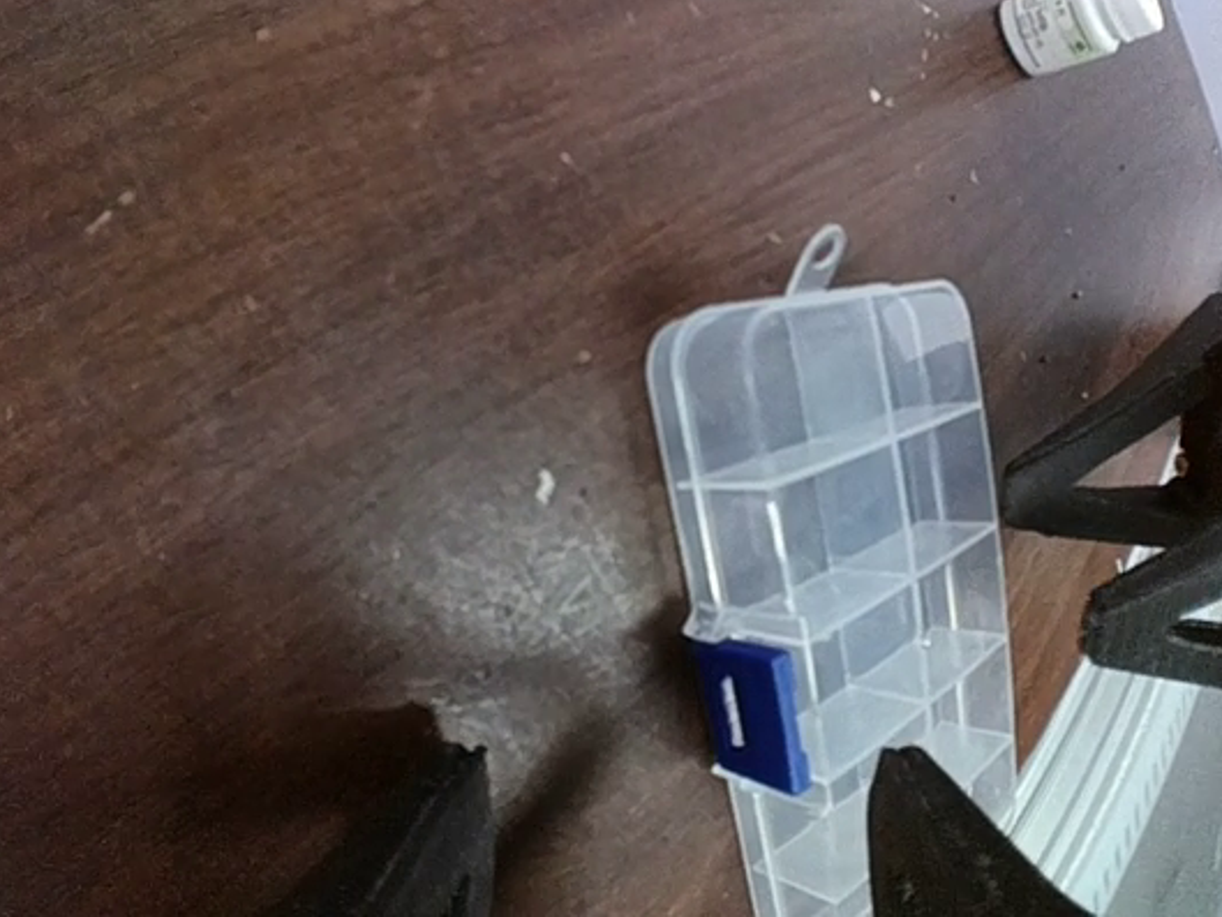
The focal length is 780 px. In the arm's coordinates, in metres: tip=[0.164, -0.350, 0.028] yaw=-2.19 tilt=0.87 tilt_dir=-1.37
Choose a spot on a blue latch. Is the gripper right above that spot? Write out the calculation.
Blue latch: at (749, 684)
Spot straight below the gripper: (596, 751)
Error right in the image ≈ 0.019 m
Error up in the image ≈ 0.011 m
Image right, in the arm's axes = (cos(yaw), sin(yaw)) = (cos(-2.19), sin(-2.19)) = (-0.580, -0.814)
Image up, in the arm's axes = (-sin(yaw), cos(yaw)) = (0.814, -0.580)
Move = error right · image right + error up · image up = 0.019 · (-0.580, -0.814) + 0.011 · (0.814, -0.580) = (-0.002, -0.022) m
New position = tip + move = (0.164, -0.350) + (-0.002, -0.022) = (0.162, -0.372) m
Length of the move = √((-0.002)² + (-0.022)²) = 0.022 m
Lined up (within 0.02 m)? 0.022 ≥ 0.02, so no
